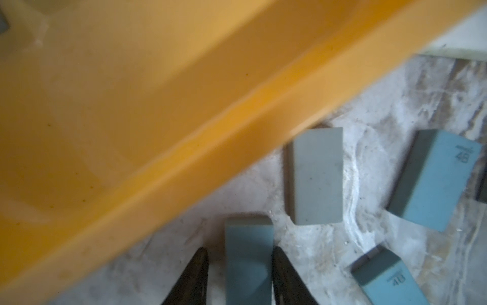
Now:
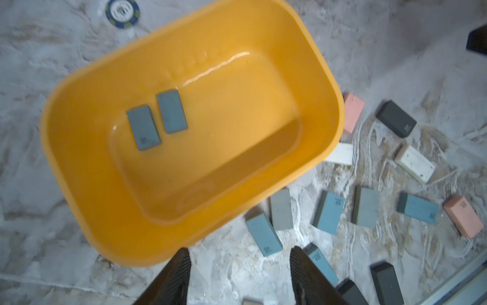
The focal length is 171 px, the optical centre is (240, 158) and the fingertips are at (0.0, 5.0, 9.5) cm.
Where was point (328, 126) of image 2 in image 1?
out of view
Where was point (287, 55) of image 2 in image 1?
out of view
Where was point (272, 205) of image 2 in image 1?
[298, 168]
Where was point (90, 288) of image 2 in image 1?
out of view
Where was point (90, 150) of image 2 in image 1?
out of view
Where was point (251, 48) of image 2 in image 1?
out of view
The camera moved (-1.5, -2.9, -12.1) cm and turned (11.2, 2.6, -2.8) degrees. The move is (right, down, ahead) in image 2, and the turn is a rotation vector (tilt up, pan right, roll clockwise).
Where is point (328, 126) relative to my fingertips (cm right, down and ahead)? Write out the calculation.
In image 1: out of view, so can't triangulate
Depth ≈ 16.6 cm
Right of the camera ≈ 8.5 cm
Down from the camera ≈ -2.9 cm
From the fingertips = (right, down, depth) − fingertips = (8.5, -2.9, 16.6) − (0.0, 5.0, 9.5) = (8.5, -7.9, 7.1) cm
Between the fingers? no
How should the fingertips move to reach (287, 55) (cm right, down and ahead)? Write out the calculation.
In image 1: out of view, so can't triangulate
Depth ≈ 18.6 cm
Right of the camera ≈ 5.1 cm
Down from the camera ≈ -10.5 cm
From the fingertips = (right, down, depth) − fingertips = (5.1, -10.5, 18.6) − (0.0, 5.0, 9.5) = (5.1, -15.5, 9.1) cm
Between the fingers? no
